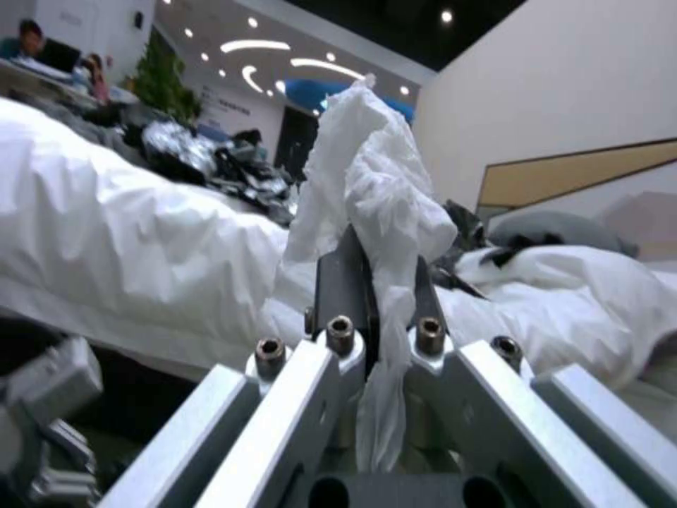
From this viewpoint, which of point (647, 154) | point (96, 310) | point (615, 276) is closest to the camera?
point (96, 310)

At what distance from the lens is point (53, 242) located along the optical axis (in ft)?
1.646

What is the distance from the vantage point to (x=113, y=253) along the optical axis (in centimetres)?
51.6

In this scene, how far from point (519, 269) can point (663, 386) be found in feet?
1.113

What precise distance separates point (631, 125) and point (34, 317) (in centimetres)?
190.5

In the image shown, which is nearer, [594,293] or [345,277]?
[345,277]

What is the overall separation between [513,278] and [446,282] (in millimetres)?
313

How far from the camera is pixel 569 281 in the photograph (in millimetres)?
804

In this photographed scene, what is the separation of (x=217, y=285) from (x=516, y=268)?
784 millimetres

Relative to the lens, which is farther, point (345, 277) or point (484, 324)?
point (484, 324)

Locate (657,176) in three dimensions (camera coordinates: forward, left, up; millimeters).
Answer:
(1171, -1124, 218)

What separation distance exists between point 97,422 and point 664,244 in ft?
5.215

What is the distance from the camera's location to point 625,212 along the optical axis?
49.45 inches

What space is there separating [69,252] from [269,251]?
0.290 meters

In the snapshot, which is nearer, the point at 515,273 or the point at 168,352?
the point at 168,352

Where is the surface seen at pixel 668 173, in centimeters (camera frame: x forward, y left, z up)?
(113.5, -112.5, 21.9)

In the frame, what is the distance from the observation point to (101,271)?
0.510 metres

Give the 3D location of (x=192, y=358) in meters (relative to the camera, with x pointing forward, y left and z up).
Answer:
(0.553, 0.228, -0.119)

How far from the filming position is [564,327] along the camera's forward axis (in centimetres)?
66.1

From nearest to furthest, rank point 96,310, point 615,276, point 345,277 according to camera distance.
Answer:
point 345,277
point 96,310
point 615,276

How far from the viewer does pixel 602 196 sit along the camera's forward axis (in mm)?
1373

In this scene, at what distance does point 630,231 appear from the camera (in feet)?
3.986

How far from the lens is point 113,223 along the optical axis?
20.71 inches
